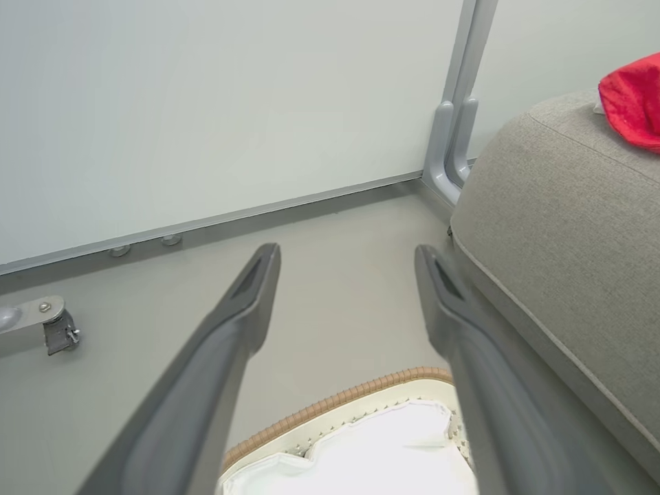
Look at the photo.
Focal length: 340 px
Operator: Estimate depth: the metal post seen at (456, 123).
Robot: 71.1 cm
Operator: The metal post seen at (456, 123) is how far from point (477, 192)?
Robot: 30.6 cm
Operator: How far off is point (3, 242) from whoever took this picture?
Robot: 49.6 cm
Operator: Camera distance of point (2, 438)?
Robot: 41.8 cm
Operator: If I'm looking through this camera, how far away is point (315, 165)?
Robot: 63.4 cm
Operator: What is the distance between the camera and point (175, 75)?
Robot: 44.7 cm
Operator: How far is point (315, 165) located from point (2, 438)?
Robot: 60.2 cm
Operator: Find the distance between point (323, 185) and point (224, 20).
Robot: 32.8 cm
